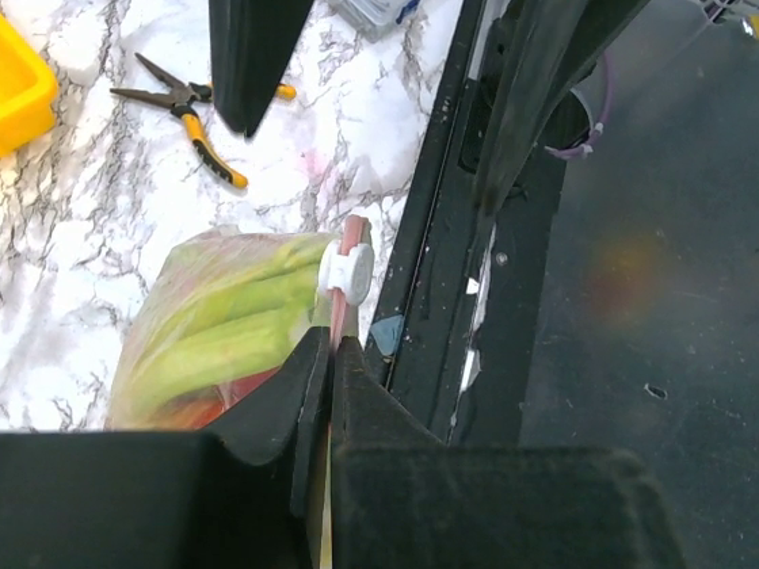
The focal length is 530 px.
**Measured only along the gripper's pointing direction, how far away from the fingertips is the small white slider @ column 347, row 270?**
0.5 inches.

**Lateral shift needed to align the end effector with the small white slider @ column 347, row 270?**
Right: 0.2 inches.

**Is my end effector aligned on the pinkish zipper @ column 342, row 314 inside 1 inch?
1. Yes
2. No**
1

